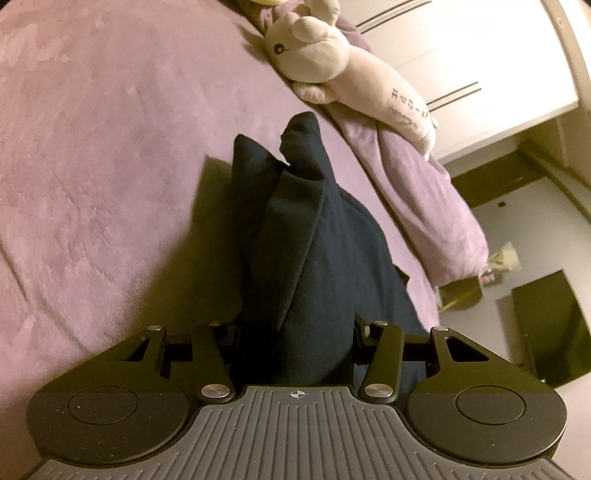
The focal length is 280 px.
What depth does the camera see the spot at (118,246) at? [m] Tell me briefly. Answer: 0.142 metres from the camera.
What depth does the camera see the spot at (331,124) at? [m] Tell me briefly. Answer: 0.621 metres from the camera.
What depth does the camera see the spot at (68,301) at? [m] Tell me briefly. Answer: 0.106 metres from the camera.
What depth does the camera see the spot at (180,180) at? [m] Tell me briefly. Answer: 0.201 metres from the camera.
